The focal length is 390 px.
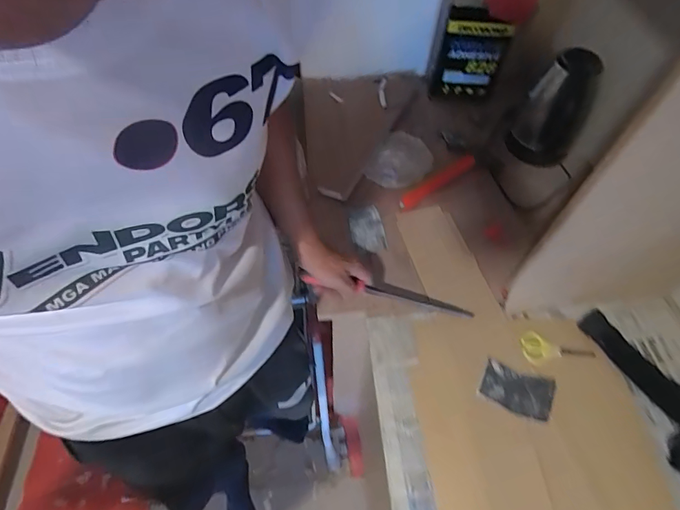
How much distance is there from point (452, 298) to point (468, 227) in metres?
0.166

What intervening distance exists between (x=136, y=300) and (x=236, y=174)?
121 mm

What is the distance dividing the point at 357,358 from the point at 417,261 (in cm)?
29.7

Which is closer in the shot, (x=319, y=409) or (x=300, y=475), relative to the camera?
(x=319, y=409)

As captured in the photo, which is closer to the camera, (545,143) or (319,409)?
(545,143)

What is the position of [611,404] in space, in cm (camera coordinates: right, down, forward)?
(41.9, 22.9, 59.3)

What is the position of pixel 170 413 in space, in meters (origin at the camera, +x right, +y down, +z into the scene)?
(-0.196, 0.184, 0.464)

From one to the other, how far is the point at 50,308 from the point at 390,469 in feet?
1.627

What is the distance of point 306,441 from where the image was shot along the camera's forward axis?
4.562 ft

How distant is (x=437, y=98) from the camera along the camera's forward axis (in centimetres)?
100.1

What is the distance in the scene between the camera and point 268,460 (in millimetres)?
1355

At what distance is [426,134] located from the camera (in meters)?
0.962

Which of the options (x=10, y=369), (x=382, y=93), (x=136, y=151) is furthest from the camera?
(x=382, y=93)

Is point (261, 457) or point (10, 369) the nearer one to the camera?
point (10, 369)

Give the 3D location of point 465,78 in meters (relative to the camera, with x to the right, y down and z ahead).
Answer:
(0.305, -0.426, 0.940)

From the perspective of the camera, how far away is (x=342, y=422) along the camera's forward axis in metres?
1.412

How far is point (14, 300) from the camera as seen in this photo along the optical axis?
246mm

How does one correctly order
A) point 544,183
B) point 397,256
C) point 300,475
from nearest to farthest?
point 397,256 < point 544,183 < point 300,475

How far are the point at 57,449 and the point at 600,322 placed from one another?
67.50 inches

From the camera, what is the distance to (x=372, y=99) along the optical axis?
3.334ft

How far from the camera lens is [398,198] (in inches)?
32.89

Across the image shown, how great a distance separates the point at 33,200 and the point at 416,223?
0.683 metres

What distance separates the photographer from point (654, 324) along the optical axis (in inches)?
26.36
